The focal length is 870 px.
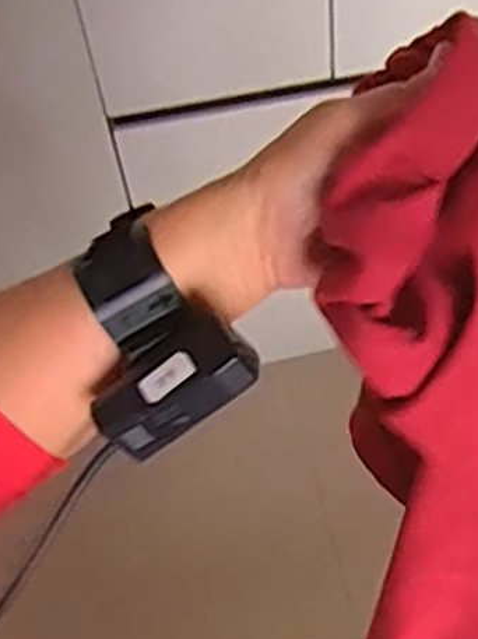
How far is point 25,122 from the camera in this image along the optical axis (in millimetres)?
1507

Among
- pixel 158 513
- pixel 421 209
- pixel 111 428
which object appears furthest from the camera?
pixel 158 513

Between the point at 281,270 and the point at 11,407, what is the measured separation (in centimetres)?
13.1

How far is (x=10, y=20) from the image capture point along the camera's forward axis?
4.361 ft

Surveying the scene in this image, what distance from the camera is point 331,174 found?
349mm

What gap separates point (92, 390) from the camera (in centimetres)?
38.1

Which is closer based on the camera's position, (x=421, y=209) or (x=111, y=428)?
(x=421, y=209)

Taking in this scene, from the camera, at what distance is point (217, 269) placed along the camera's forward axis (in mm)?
388

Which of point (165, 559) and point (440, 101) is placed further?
point (165, 559)

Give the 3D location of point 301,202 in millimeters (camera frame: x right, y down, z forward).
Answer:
(26, -47, 366)

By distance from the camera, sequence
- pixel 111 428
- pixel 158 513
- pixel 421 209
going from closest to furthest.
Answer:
pixel 421 209
pixel 111 428
pixel 158 513

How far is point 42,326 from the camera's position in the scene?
385mm

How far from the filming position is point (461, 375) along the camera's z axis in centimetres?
32.4

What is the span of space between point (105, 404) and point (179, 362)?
39 mm

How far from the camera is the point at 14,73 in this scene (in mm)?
1417

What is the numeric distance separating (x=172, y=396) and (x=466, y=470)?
125 mm

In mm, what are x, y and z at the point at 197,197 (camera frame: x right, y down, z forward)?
(-17, -50, 383)

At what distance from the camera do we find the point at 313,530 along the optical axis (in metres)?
1.163

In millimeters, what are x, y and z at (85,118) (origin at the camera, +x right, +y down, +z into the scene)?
(-249, -324, 1538)

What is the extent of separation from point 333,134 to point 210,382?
0.110 meters

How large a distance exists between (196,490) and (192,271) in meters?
0.788

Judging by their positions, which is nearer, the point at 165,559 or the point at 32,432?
the point at 32,432

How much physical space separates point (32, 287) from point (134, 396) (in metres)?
0.070
